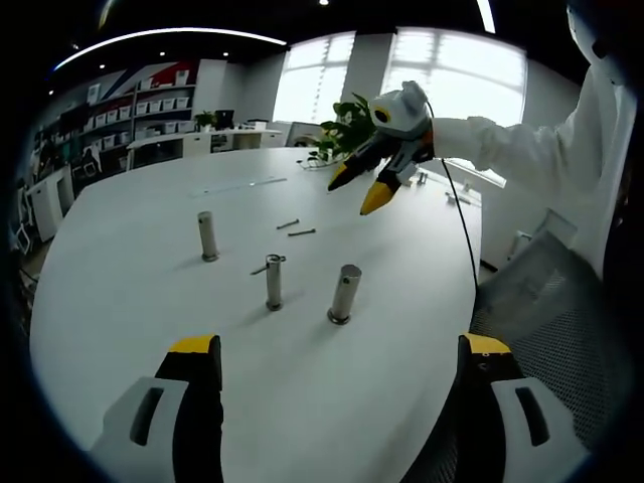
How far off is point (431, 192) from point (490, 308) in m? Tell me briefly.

About 0.760m.

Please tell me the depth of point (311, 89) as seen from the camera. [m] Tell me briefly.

Estimated at 2.989m.

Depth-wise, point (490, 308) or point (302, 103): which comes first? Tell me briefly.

It looks like point (490, 308) is nearer.

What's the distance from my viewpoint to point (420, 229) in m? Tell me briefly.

Roughly 0.475m.

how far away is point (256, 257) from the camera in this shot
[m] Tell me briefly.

0.281m or so.

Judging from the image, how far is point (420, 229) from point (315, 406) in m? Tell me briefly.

Somewhere around 0.435m.

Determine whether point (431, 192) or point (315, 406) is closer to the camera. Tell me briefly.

It looks like point (315, 406) is nearer.

